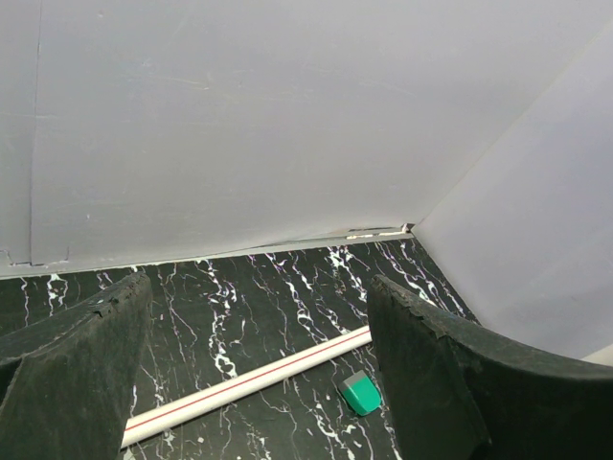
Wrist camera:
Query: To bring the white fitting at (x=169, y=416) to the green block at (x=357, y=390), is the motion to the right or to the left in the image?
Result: right
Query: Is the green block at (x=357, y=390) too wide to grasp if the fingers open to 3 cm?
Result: yes
